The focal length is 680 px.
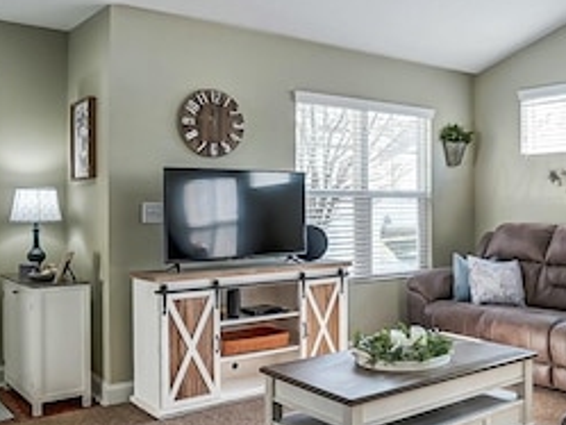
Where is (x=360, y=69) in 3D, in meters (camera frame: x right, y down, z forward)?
(0.65, -1.18, 5.51)

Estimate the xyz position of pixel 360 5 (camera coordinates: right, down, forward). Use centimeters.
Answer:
(55, -145, 467)

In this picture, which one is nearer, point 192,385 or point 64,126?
point 192,385

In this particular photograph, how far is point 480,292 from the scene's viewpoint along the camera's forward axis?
483 cm

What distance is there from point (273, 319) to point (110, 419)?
42.4 inches

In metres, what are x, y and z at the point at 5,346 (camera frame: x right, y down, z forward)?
(-1.77, 0.89, 5.23)

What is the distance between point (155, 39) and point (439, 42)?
217cm

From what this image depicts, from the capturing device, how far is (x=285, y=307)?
4.79 meters

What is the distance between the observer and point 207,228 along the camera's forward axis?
459cm

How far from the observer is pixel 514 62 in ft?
18.6

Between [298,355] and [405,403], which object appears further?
[298,355]

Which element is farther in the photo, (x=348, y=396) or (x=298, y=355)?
(x=298, y=355)

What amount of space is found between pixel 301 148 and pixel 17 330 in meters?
2.19

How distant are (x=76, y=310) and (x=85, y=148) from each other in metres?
1.04

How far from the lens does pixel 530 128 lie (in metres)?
5.54

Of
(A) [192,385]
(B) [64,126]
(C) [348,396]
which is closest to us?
(C) [348,396]

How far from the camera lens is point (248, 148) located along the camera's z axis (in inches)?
198

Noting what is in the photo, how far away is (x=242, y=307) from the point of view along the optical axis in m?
4.81

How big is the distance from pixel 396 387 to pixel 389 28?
3.06m

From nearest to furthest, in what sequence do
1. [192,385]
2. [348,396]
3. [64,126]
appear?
[348,396] → [192,385] → [64,126]

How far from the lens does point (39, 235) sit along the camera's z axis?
5.29 metres

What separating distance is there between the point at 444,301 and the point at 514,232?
80 cm

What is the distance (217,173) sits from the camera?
4.63 metres
